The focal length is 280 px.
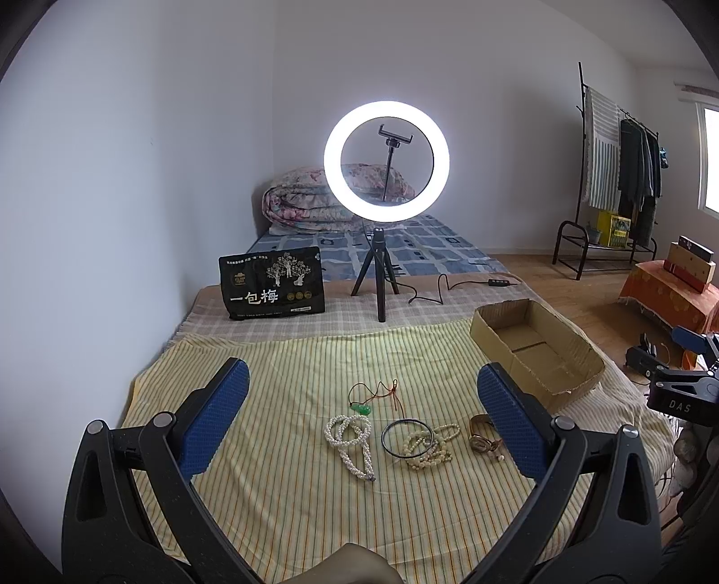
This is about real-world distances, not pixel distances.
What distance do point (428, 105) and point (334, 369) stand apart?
174.1 cm

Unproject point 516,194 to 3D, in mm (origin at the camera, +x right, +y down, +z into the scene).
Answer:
(1190, -682, 1795)

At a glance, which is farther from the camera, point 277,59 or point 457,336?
point 277,59

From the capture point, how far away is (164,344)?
1.595ft

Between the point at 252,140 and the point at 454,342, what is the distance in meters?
1.234

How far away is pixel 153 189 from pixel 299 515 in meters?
0.637

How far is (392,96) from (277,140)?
0.789 meters

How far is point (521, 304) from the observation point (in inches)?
21.24

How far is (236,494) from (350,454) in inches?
6.28

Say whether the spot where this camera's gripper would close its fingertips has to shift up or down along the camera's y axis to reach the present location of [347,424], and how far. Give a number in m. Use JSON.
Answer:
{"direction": "down", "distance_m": 0.160}

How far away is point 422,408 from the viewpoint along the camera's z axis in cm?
37.5

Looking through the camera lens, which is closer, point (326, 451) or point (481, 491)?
point (481, 491)

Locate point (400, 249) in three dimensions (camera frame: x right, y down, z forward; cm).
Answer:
(16.0, -14.0, 110.9)

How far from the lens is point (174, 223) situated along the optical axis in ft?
1.800

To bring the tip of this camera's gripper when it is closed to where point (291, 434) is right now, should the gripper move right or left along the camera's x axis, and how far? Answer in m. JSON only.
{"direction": "left", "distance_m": 0.094}

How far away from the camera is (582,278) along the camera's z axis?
1568 millimetres

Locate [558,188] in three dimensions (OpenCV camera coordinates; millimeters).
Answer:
(1636, -788, 1763)

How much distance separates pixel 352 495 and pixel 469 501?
0.140 m

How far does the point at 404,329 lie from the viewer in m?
0.557

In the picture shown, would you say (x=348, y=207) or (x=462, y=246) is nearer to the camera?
(x=348, y=207)

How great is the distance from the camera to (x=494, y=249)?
1.990m

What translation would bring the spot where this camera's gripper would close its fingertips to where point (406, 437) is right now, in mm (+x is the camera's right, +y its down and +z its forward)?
(63, 174, 201)

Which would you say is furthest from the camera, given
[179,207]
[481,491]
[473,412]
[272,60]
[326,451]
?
[272,60]

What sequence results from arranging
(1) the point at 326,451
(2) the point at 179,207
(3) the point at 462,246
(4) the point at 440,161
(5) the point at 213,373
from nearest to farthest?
(1) the point at 326,451 < (5) the point at 213,373 < (4) the point at 440,161 < (2) the point at 179,207 < (3) the point at 462,246

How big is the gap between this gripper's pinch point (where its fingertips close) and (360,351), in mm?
385

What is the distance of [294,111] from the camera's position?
1.461 m

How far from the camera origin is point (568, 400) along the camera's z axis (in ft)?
1.016
